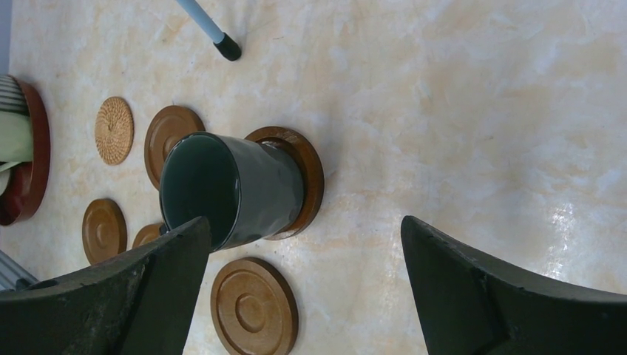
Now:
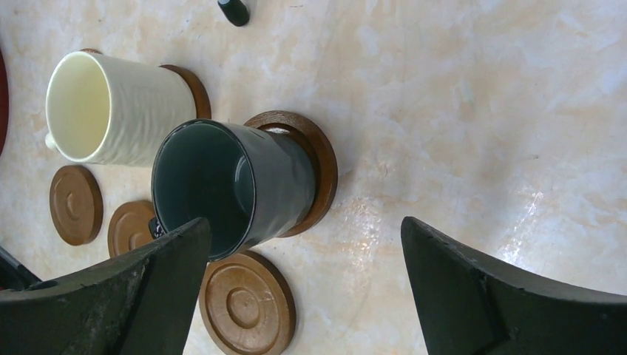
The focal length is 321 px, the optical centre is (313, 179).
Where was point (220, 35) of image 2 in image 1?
[219, 70]
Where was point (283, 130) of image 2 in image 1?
[273, 142]
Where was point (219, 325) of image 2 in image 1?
[230, 332]
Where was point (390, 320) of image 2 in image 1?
[383, 309]
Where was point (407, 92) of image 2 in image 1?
[374, 97]
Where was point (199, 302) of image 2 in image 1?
[211, 310]
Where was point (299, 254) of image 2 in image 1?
[296, 254]
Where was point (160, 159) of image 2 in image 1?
[165, 171]
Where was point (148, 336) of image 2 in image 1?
on the gripper
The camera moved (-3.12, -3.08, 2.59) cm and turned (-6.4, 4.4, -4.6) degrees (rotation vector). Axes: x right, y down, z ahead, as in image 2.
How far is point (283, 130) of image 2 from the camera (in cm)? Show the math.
Match in image 1: (273, 142)
Lens distortion: small
With the camera's turn undone = (273, 142) rotated by (6.4, -4.4, 4.6) degrees = (251, 100)
Parallax in x = 251 - 283 = -32 px
Pixels from centre = 251 - 313 = -62 px
Depth = (focal length * move right - pixels from centre * move ahead) / parallax = (321 * (-3.12) - (-62) * 2.59) / (-32) = (-1001.52 - (-160.58)) / (-32) = -840.94 / (-32) = 26.3 cm
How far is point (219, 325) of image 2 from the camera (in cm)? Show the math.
Match in image 1: (230, 332)
Lens distortion: small
With the camera's turn undone = (230, 332) rotated by (6.4, -4.4, 4.6) degrees = (197, 285)
Parallax in y = 285 - 325 = -40 px
Pixels from centre = 285 - 179 = 106 px
Depth = (focal length * move down - pixels from centre * move ahead) / parallax = (321 * (-3.08) - 106 * 2.59) / (-40) = (-988.68 - 274.54) / (-40) = -1263.22 / (-40) = 31.6 cm
